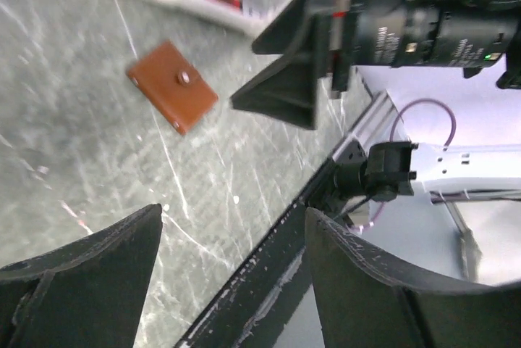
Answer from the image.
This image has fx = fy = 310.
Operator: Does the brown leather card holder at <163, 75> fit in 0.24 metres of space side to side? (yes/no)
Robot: yes
